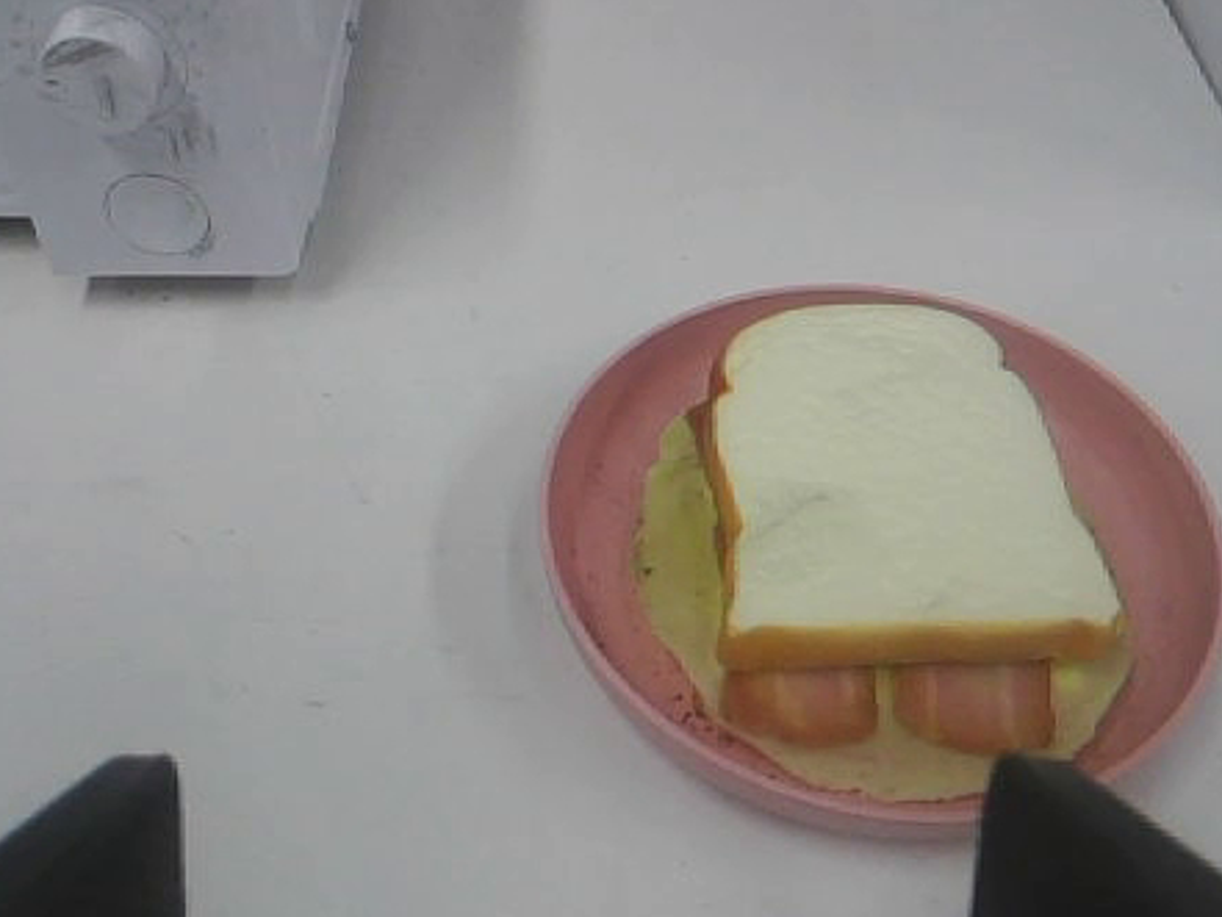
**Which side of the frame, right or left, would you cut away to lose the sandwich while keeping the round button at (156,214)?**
right

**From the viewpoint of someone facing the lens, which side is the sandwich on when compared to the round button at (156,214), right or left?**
left

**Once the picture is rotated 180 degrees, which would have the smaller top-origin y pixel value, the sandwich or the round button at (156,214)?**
the sandwich

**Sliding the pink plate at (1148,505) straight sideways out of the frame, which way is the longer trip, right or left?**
left

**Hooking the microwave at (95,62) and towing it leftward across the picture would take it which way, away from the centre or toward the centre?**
away from the centre

